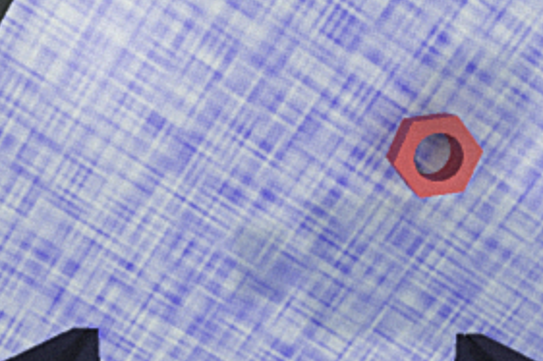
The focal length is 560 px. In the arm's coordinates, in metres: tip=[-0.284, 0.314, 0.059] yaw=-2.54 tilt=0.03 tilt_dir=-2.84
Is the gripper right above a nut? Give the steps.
Nut: at (455, 163)
Spot straight below the gripper: (269, 223)
Offset right in the image ≈ 0.079 m
Offset up in the image ≈ 0.030 m
Image right, in the arm's axes = (cos(yaw), sin(yaw)) = (cos(-2.54), sin(-2.54)) = (-0.824, -0.566)
Image up, in the arm's axes = (-sin(yaw), cos(yaw)) = (0.566, -0.824)
Move = offset right × image right + offset up × image up = 0.079 × (-0.824, -0.566) + 0.030 × (0.566, -0.824) = (-0.048, -0.069) m
Target = tip + move = (-0.284, 0.314) + (-0.048, -0.069) = (-0.332, 0.245) m
Distance to move = √((-0.048)² + (-0.069)²) = 0.084 m
Lined up (within 0.02 m)? 0.084 ≥ 0.02, so no
